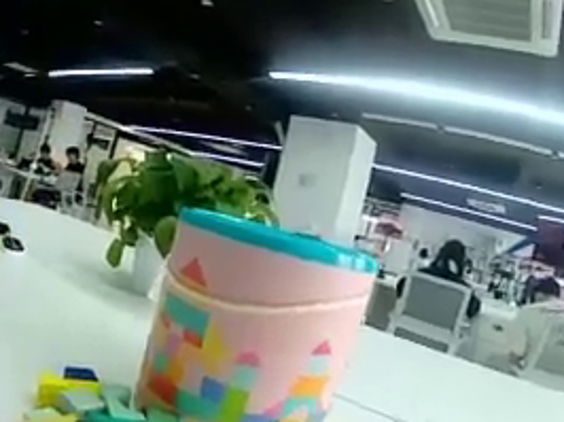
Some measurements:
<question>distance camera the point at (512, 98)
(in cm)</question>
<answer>~361.8 centimeters</answer>
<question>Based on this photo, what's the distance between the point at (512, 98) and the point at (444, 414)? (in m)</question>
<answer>~3.780 meters</answer>
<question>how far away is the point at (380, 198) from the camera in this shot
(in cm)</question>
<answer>~622.8 centimeters</answer>
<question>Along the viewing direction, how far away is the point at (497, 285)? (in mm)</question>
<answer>~5502 millimeters</answer>
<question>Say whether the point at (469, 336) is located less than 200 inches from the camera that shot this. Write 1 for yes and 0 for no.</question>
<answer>1</answer>
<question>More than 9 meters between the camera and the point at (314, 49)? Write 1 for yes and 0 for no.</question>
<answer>0</answer>
